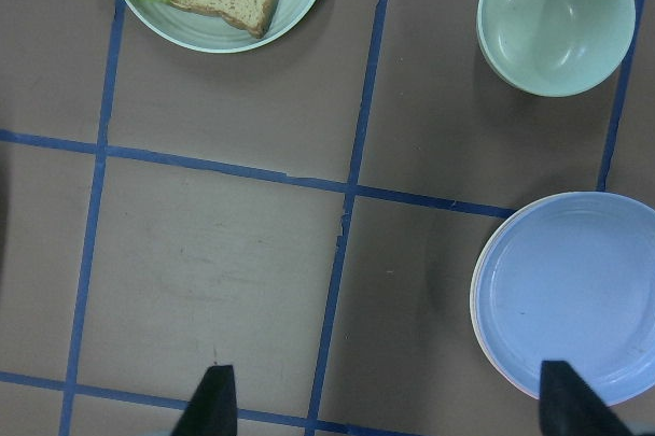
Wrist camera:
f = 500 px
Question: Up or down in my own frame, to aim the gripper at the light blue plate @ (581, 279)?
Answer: down

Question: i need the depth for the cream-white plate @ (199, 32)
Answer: about 46.4 cm

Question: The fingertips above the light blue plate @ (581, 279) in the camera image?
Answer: no

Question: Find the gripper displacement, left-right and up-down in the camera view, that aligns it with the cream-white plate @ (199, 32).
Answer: left 15.0 cm and up 17.3 cm

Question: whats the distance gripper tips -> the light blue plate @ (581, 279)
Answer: about 39.7 cm

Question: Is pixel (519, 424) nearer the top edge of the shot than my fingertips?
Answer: no

